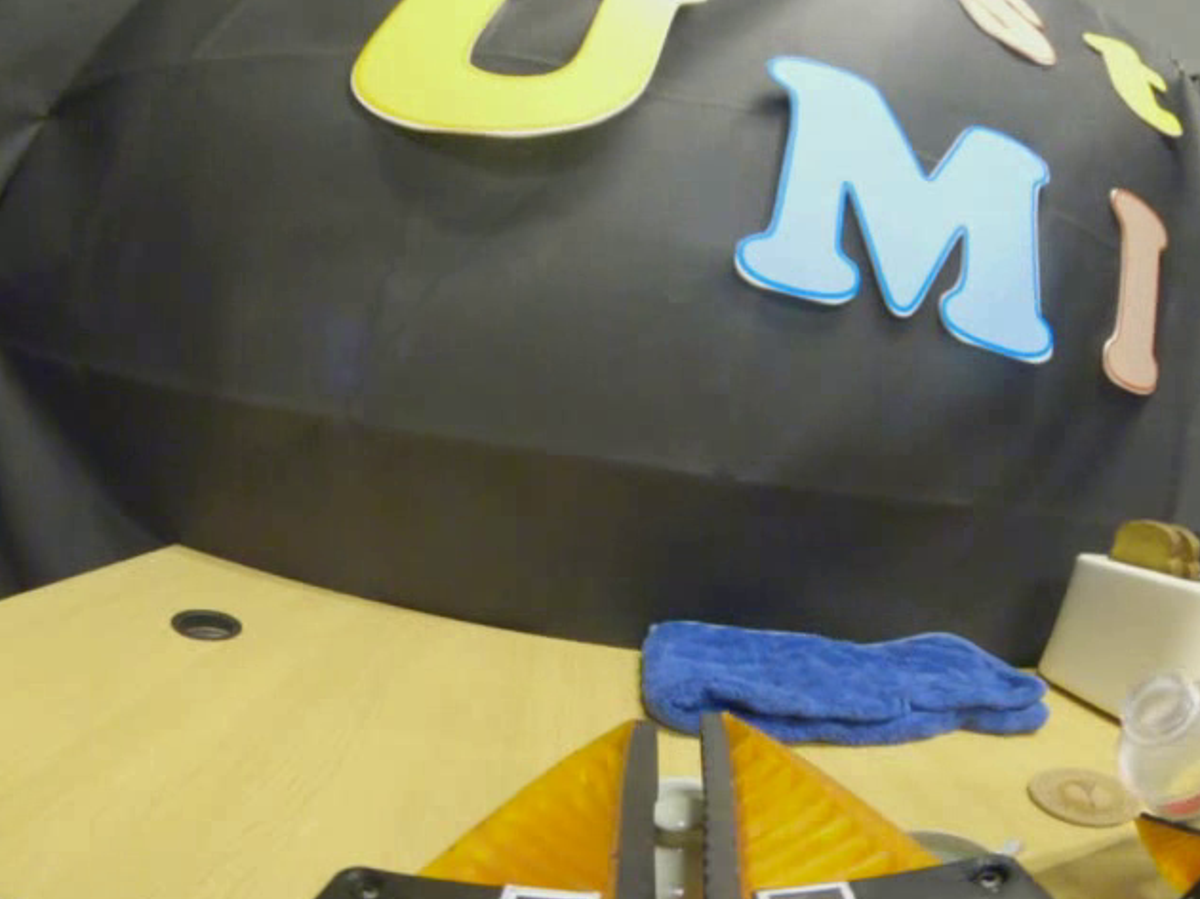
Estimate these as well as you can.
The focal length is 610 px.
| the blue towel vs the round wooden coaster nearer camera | The round wooden coaster. |
